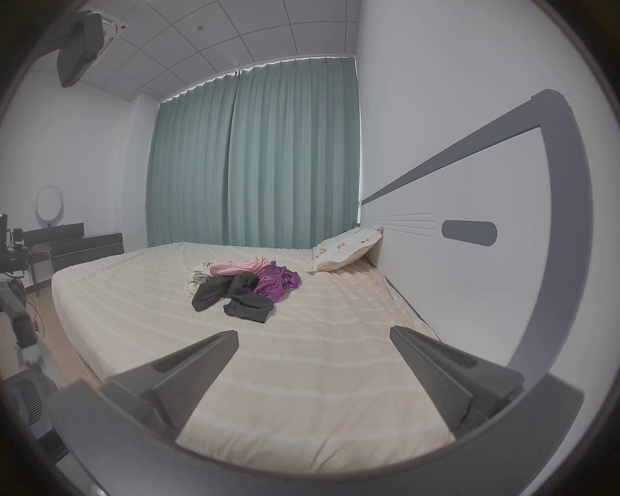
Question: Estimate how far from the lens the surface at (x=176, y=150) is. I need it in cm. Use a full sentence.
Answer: From where the picture was taken, the surface at (x=176, y=150) is about 188.6 centimetres away.

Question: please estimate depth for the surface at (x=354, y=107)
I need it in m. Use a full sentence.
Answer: The surface at (x=354, y=107) is at a depth of 1.539 metres.

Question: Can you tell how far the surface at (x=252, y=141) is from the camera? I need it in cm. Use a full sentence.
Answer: Seen from the camera, the surface at (x=252, y=141) lies at a depth of 176.4 centimetres.

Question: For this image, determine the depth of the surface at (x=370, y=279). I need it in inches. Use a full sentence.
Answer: The estimated depth of the surface at (x=370, y=279) from the camera is 29.6 inches.

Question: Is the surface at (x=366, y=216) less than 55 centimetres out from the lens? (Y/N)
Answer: N

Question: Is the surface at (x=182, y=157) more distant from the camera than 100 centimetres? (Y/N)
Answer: Y

